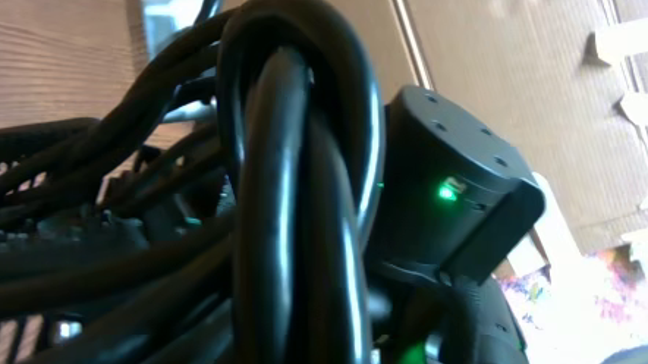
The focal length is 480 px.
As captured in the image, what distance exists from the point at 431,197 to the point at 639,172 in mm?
748

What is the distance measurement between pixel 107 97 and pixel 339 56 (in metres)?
0.689

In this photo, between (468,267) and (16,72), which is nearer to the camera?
(468,267)

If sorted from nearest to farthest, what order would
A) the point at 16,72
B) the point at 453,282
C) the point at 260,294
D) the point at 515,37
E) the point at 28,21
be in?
1. the point at 260,294
2. the point at 453,282
3. the point at 16,72
4. the point at 28,21
5. the point at 515,37

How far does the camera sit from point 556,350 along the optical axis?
32.73 inches

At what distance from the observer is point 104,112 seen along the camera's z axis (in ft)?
2.193

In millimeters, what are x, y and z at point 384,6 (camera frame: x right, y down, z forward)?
(103, -297, 804)

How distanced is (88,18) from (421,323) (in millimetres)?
696

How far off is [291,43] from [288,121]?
0.069 feet

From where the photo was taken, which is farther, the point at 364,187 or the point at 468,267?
the point at 468,267

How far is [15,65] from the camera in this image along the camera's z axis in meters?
0.541

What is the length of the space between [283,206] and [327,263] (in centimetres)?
1.0

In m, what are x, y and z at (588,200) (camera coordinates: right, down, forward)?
(0.437, 0.030, 0.784)

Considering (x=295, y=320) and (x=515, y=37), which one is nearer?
(x=295, y=320)

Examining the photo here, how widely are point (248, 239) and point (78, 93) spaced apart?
657 mm

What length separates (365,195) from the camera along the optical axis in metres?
0.079

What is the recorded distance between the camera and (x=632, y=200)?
769 millimetres

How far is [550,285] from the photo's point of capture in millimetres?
818

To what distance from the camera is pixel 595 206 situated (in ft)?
2.569

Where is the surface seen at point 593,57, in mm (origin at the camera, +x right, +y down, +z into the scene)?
(428, -197, 750)

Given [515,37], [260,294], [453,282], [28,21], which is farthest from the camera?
[515,37]

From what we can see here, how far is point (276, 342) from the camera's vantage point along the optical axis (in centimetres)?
6.2

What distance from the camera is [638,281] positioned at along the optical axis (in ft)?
2.572
